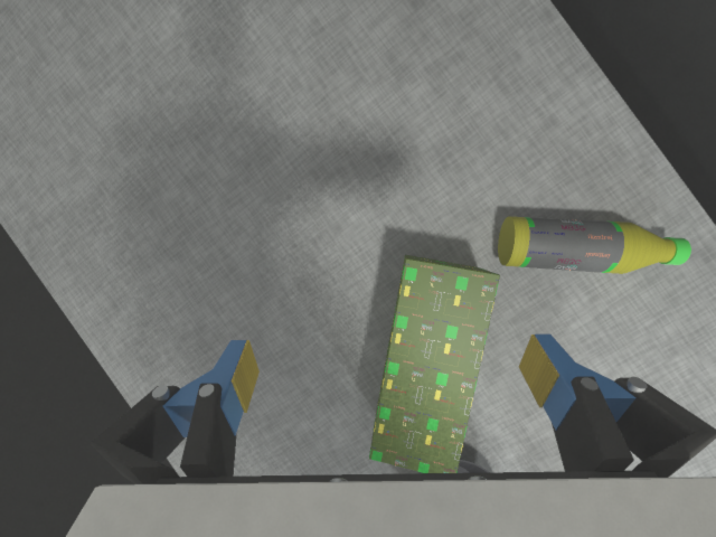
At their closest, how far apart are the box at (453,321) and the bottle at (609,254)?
Around 22 mm
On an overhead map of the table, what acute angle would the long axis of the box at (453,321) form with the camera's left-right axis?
Around 80°
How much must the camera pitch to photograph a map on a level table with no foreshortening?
Around 9°
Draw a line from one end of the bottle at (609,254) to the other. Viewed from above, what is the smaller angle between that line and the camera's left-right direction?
Around 4°
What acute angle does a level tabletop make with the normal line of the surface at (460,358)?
Around 90°
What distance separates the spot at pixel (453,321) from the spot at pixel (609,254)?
Around 179 mm
